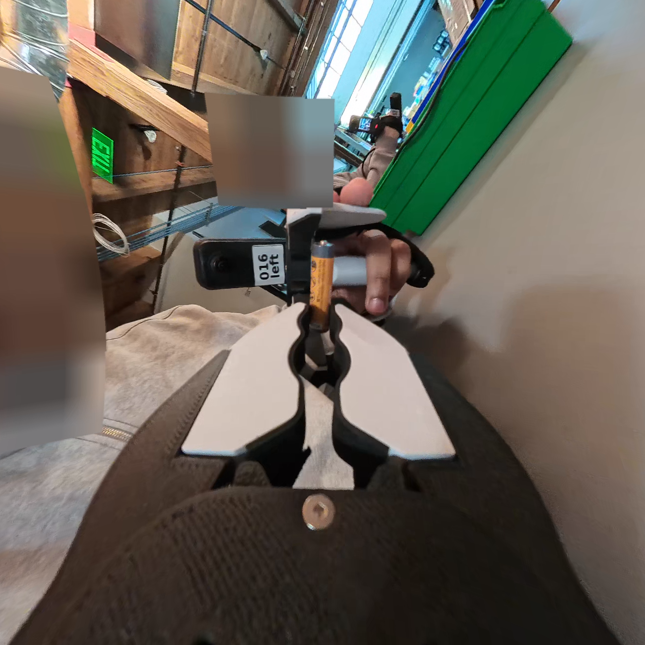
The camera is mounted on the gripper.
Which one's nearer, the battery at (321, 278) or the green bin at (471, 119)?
the battery
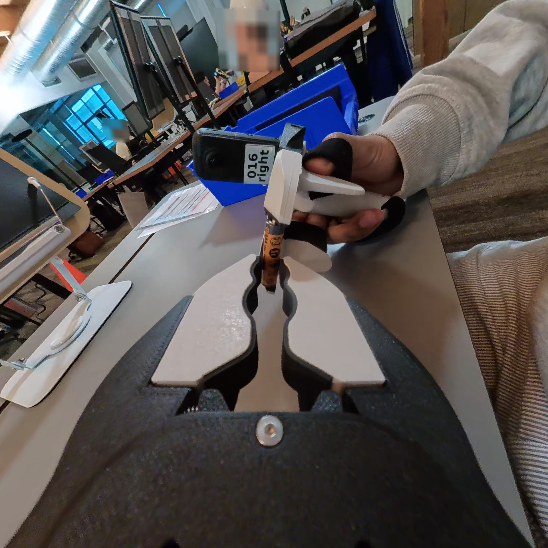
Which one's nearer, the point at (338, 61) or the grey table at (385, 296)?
the grey table at (385, 296)
